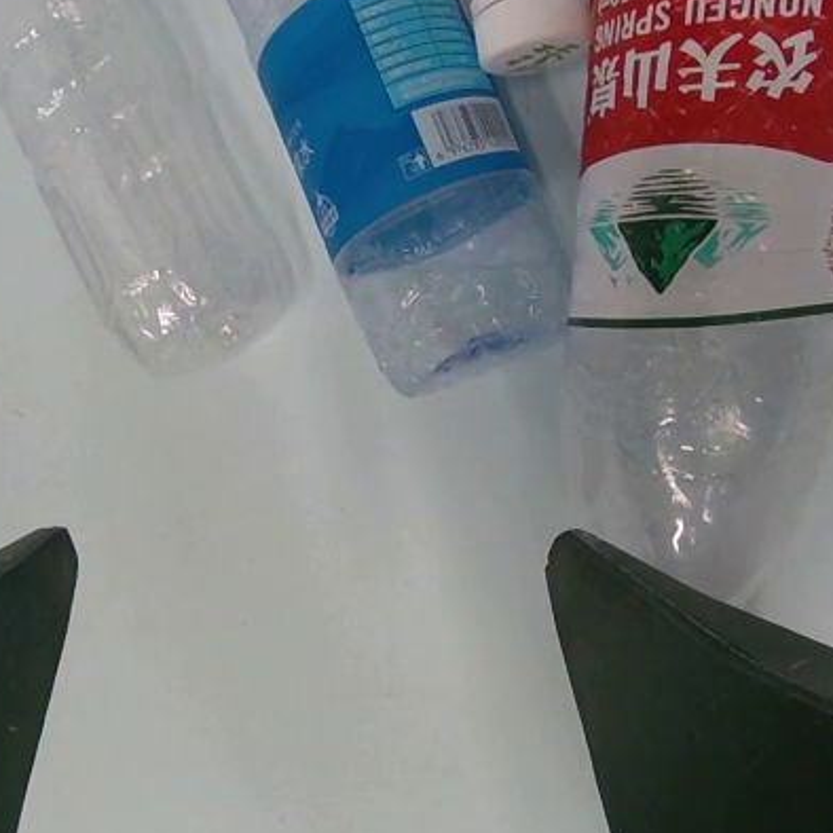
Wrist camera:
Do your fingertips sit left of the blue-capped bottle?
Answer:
Yes
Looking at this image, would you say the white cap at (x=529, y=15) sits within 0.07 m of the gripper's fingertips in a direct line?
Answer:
No
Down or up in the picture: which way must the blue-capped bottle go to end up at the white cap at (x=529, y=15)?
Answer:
Up
